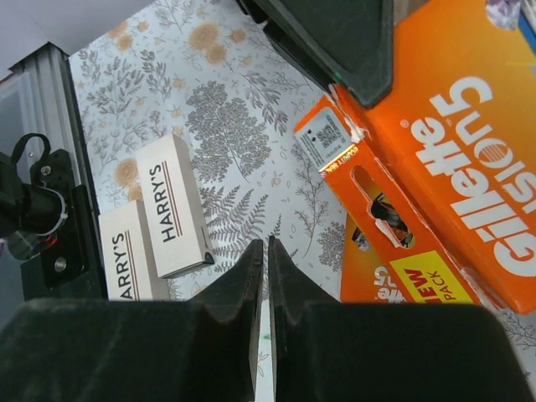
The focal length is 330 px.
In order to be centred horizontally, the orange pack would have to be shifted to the left.
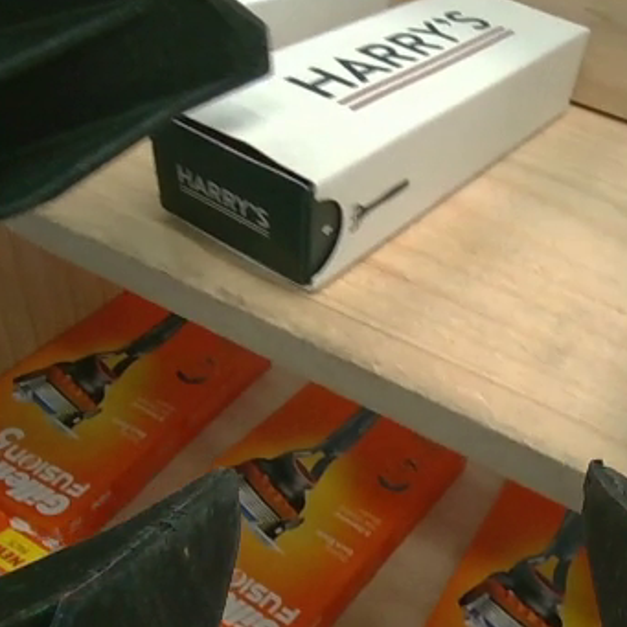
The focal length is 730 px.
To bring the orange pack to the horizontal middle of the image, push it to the right.
